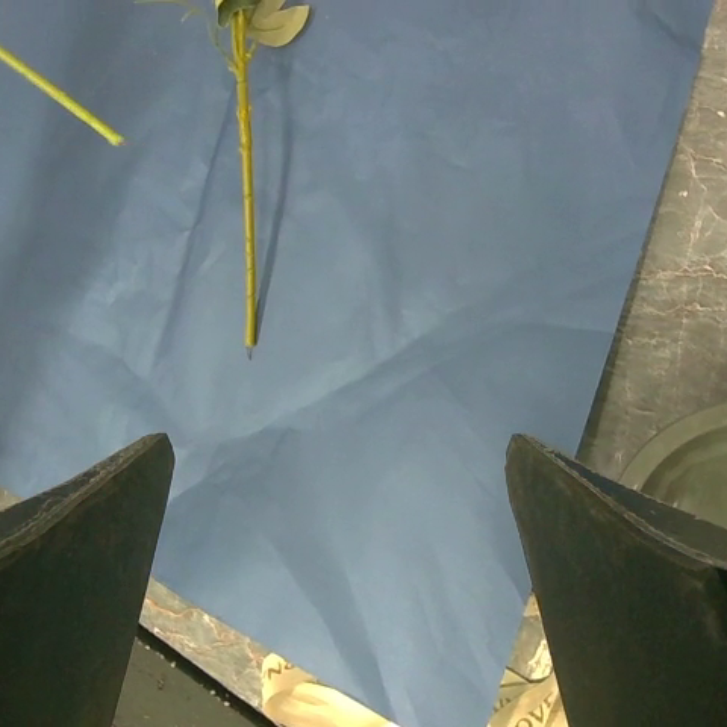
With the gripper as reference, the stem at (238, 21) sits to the left.
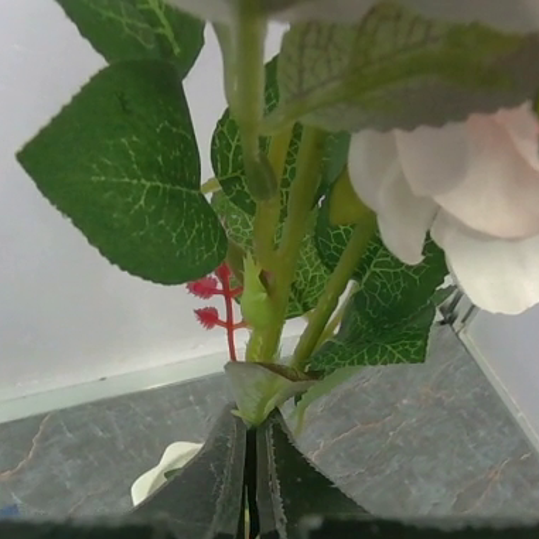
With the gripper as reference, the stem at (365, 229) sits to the right.
